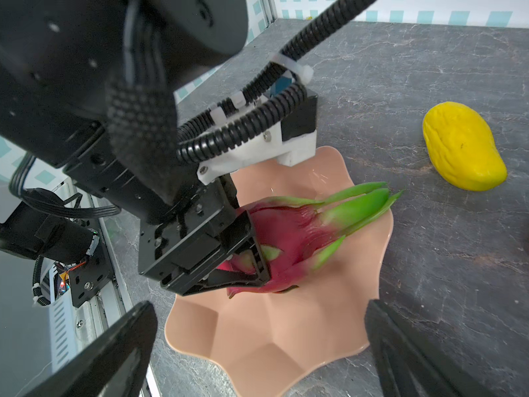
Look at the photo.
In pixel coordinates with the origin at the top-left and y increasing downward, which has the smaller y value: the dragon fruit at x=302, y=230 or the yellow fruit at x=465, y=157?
The yellow fruit
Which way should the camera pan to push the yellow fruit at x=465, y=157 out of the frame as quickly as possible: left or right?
Left
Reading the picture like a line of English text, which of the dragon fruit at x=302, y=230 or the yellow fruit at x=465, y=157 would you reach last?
The yellow fruit
